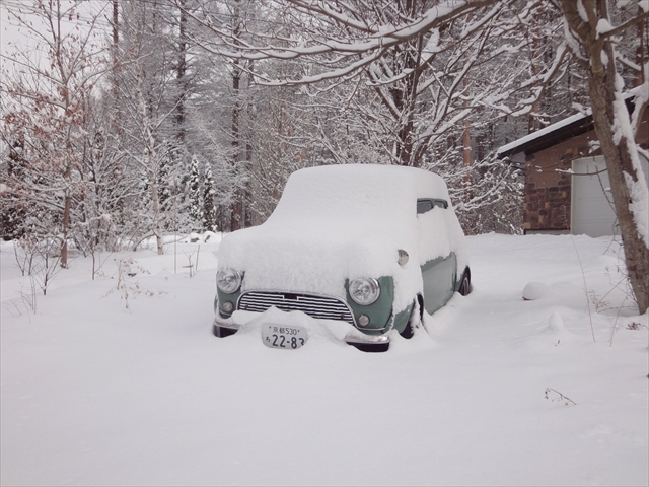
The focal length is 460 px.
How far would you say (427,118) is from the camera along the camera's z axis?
9.59 meters

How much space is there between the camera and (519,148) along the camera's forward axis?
1352 centimetres

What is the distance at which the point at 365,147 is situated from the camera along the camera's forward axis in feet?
41.0

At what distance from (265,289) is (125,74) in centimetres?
1235

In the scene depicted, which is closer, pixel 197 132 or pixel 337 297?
pixel 337 297

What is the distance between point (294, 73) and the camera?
13789 mm

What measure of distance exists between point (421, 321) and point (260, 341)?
153 centimetres

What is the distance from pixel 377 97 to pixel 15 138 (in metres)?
8.35

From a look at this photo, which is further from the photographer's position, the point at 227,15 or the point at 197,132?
the point at 197,132

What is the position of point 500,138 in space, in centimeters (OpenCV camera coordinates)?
(1034, -617, 2708)

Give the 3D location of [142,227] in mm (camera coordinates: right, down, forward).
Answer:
(-5126, -443, 12977)

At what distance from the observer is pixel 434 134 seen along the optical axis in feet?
25.1

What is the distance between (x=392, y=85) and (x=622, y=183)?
5030mm

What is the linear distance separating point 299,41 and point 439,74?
2.55 m

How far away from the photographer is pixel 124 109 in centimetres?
1414

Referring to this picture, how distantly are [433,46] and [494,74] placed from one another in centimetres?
386

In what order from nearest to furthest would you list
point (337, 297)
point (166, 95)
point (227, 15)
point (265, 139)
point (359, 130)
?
point (337, 297), point (227, 15), point (359, 130), point (265, 139), point (166, 95)

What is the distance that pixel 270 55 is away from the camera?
4137mm

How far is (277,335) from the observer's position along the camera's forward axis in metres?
3.66

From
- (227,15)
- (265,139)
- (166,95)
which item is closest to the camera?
(227,15)

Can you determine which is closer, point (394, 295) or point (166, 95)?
point (394, 295)

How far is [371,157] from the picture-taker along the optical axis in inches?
515

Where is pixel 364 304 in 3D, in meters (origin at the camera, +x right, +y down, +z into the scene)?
(0.31, 0.48, 3.57)
